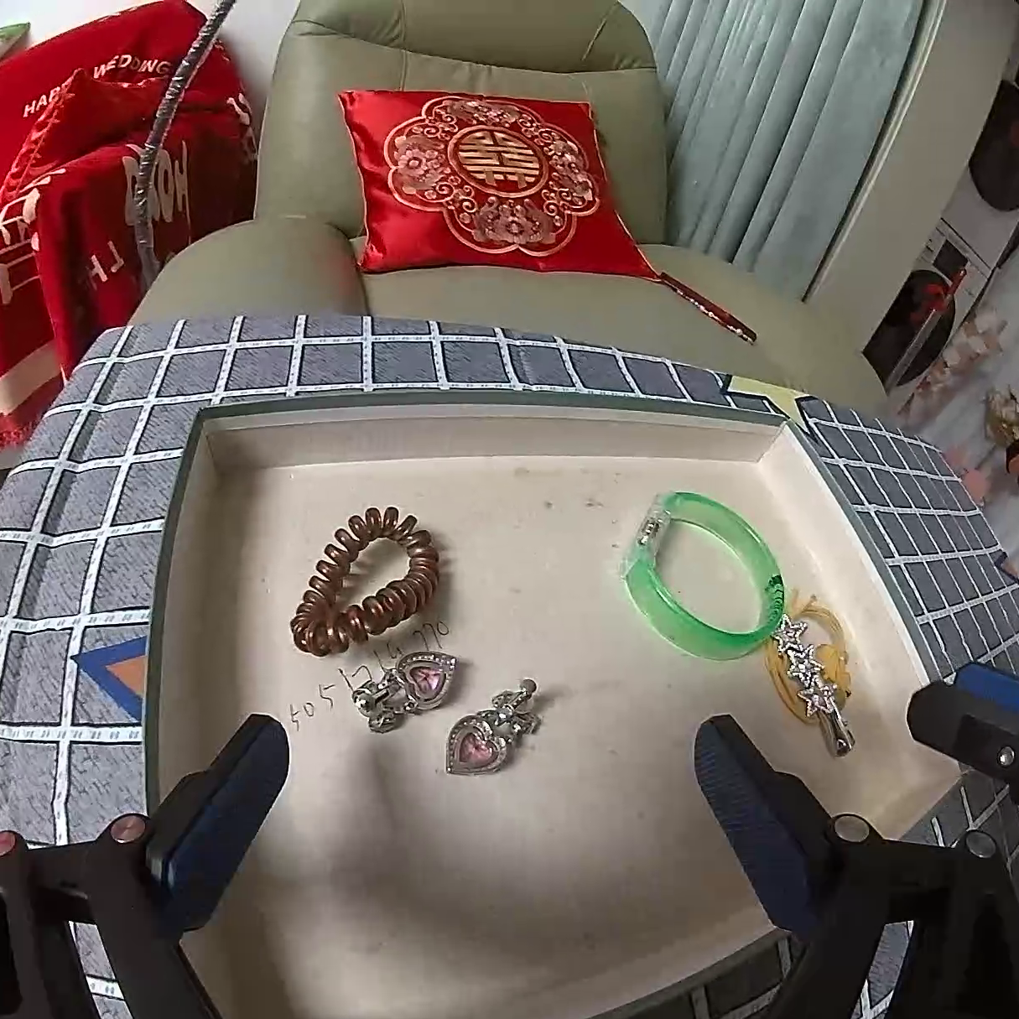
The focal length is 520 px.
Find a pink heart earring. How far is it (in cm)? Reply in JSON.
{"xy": [479, 743], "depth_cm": 14.9}
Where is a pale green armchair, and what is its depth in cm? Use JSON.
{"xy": [274, 255], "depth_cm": 44.0}
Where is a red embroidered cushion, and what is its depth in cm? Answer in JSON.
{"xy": [465, 179], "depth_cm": 53.4}
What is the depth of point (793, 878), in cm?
6.1
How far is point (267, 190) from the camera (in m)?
0.63
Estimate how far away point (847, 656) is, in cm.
20.2
